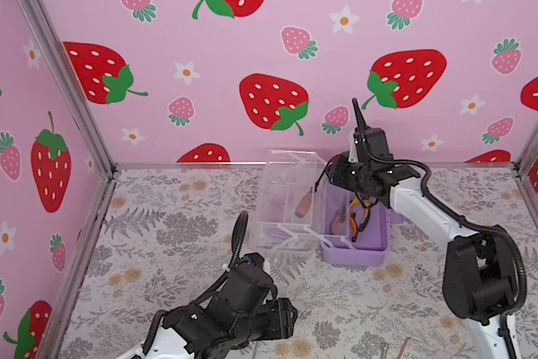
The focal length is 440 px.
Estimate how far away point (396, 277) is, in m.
1.02
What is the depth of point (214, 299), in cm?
63.3
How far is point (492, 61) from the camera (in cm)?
103.8
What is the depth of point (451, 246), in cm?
63.6
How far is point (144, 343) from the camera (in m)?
0.53
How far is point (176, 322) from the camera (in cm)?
57.7
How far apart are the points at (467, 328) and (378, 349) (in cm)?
27.2
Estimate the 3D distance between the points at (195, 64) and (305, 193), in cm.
40.5
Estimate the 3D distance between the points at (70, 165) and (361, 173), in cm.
72.4
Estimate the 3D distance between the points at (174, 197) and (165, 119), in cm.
20.8
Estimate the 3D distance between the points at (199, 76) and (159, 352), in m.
0.73
